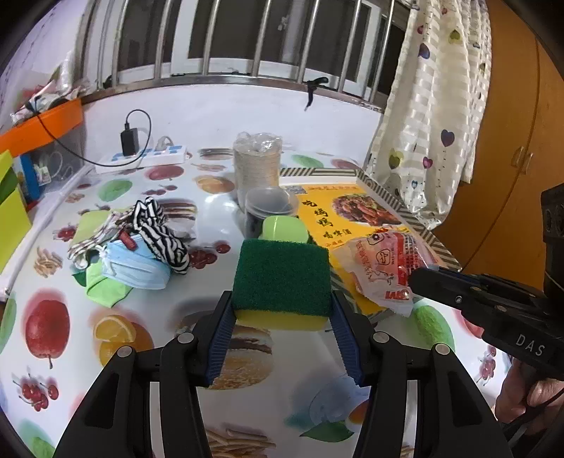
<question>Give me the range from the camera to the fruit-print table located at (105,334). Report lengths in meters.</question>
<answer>That's 0.150 meters.</answer>
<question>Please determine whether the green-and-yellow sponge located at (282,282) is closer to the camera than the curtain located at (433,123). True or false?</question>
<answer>True</answer>
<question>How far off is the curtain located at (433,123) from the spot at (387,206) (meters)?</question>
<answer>The distance is about 0.533 meters.</answer>
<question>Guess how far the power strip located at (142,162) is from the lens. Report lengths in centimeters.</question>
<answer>Looks like 42.5 centimeters.</answer>
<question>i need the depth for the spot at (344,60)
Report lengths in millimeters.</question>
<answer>About 491 millimeters.</answer>
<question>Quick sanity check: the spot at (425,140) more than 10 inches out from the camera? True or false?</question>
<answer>True</answer>
